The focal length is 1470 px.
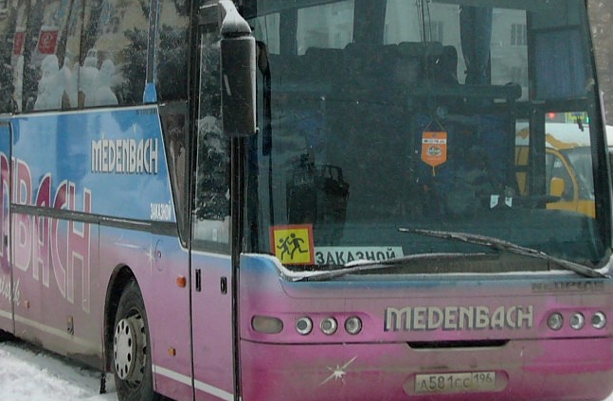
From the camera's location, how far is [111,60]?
10.8 meters

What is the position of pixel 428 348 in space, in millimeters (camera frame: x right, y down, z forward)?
(681, 826, 8257)

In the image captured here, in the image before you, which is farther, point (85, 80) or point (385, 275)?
point (85, 80)

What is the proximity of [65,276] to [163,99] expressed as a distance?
2.69 m

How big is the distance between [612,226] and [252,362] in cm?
232

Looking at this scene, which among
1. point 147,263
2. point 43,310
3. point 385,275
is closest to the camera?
point 385,275

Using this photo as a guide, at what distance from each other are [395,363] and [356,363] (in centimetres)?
23

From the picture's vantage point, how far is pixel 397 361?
8186 millimetres

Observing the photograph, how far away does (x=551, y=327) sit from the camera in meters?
8.49

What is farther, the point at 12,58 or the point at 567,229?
the point at 12,58

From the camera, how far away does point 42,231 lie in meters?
12.4

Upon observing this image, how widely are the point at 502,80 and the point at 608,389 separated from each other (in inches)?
75.3

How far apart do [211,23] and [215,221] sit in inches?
48.1

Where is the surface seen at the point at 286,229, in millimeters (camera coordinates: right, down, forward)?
(-110, 159, 8124)

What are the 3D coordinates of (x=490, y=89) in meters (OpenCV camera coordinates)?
(1.08, -0.65, 8.65)

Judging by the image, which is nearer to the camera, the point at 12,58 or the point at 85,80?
the point at 85,80

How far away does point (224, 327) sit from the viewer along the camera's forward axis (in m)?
8.46

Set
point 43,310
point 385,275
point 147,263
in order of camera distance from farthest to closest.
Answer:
point 43,310, point 147,263, point 385,275

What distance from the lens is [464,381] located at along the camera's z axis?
27.4ft

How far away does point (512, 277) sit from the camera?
8348 mm

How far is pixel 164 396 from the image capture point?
986 centimetres

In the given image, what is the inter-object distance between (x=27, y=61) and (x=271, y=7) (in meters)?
5.16

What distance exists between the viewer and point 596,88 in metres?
9.10
